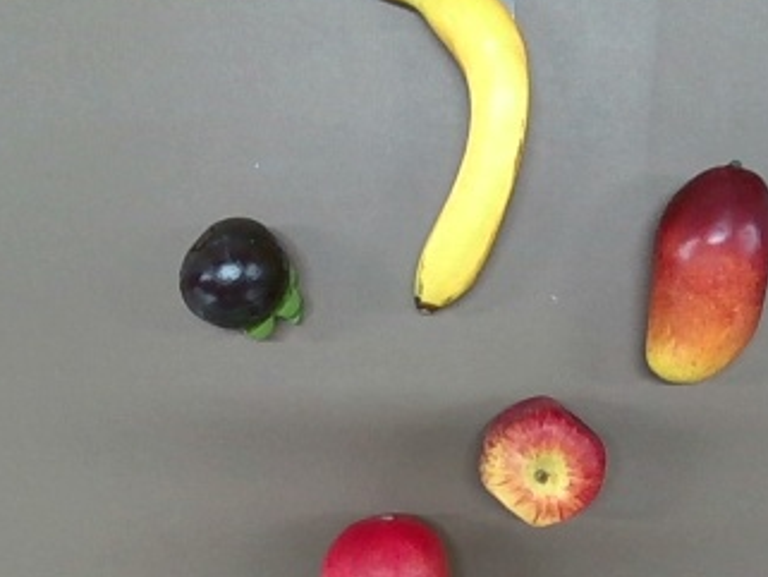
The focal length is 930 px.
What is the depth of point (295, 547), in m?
0.581
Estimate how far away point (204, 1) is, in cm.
52.9
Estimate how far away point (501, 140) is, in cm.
50.1
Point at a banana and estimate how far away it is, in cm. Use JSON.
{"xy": [467, 17], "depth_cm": 49.2}
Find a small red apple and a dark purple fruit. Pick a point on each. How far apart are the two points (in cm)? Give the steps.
Small red apple: pixel (541, 456), depth ≈ 50.4 cm
Dark purple fruit: pixel (238, 281), depth ≈ 50.3 cm
Difference across the image ≈ 19.0 cm
Depth difference = 50.4 − 50.3 = 0.1 cm
Straight-line distance = √(difference across the image² + depth difference²) = √(19.0² + 0.1²) = 19.0 cm
